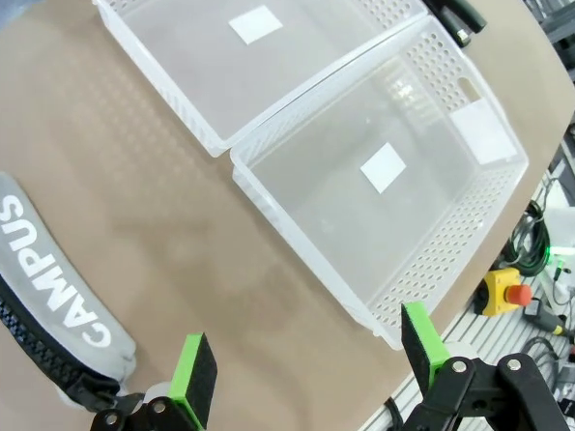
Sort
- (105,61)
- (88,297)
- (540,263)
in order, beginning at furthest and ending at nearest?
1. (540,263)
2. (105,61)
3. (88,297)

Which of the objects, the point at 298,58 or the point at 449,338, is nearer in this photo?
the point at 298,58

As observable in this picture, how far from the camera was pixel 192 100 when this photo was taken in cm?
31.1

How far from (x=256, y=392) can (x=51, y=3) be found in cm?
46.7

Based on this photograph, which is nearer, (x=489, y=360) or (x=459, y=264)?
(x=459, y=264)

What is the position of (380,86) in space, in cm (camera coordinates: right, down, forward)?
(10.6, -15.0, 37.8)

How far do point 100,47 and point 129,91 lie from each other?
6.3 cm

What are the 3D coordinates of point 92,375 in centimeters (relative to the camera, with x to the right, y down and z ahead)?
(-13.4, 10.8, 19.6)

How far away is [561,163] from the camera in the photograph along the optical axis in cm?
182.3

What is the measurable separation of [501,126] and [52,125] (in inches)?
18.82

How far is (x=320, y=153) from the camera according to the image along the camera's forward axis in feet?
1.132

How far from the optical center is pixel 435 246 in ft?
1.173

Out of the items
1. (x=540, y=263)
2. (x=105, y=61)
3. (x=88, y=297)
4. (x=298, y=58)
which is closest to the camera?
(x=88, y=297)

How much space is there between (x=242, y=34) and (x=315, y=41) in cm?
8.3

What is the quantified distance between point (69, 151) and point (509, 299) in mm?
651

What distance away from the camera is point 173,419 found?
92 millimetres

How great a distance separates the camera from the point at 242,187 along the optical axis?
313 millimetres

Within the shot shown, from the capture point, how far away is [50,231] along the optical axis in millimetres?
263

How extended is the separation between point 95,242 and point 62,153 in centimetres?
8.9

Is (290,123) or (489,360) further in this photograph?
(489,360)

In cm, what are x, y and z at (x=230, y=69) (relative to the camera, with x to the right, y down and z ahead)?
(-5.7, -14.5, 32.5)

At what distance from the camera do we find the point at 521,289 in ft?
1.587

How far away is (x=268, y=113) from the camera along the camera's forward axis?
25.7 centimetres
